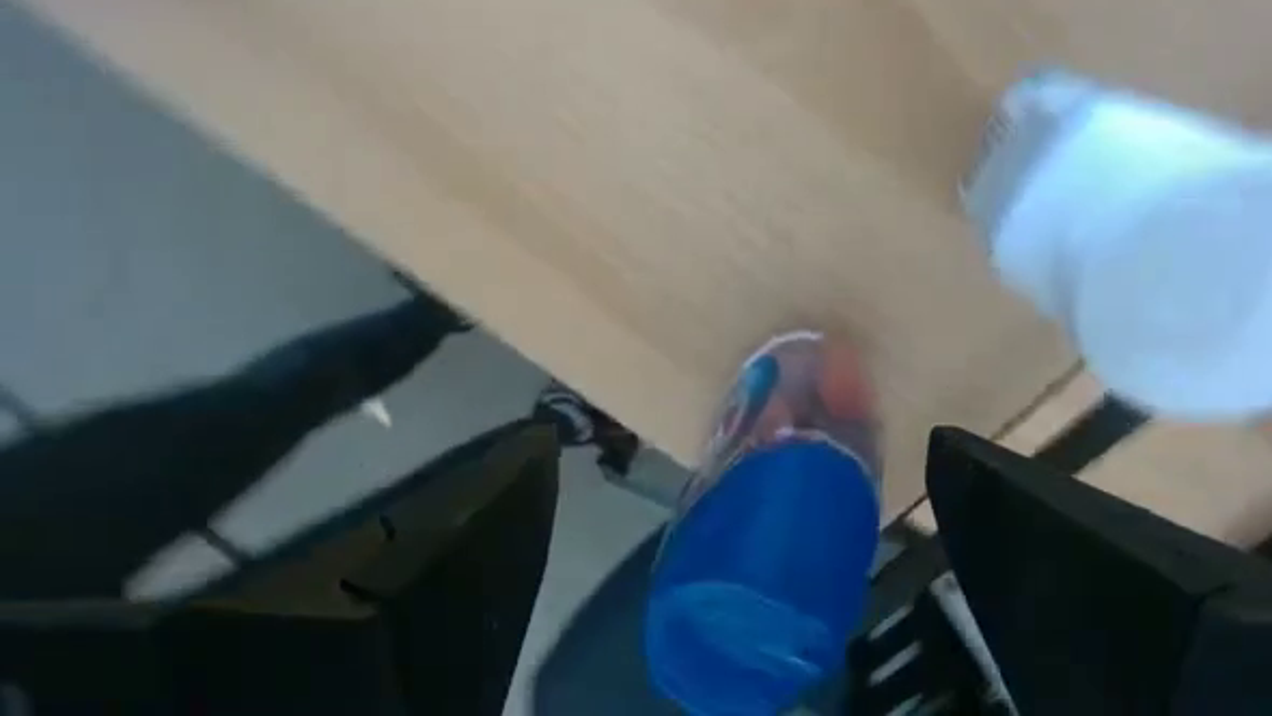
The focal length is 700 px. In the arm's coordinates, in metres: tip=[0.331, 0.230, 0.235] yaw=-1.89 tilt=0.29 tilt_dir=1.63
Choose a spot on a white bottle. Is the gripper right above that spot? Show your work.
White bottle: pixel (1180, 231)
Where the gripper would land: (819, 250)
Gap right in the picture: about 0.056 m
Gap up in the picture: about 0.035 m
Picture right, in the arm's axes = (cos(yaw), sin(yaw)) = (cos(-1.89), sin(-1.89)) = (-0.314, -0.949)
Picture up, in the arm's axes = (-sin(yaw), cos(yaw)) = (0.949, -0.314)
Move = gap right * picture right + gap up * picture up = 0.056 * (-0.314, -0.949) + 0.035 * (0.949, -0.314) = (0.016, -0.064) m
New position = tip + move = (0.331, 0.230) + (0.016, -0.064) = (0.347, 0.166) m
Length of the move = sqrt(0.016^2 + (-0.064)^2) = 0.066 m
Lined up (within 0.02 m)? 0.066 >= 0.02, so no
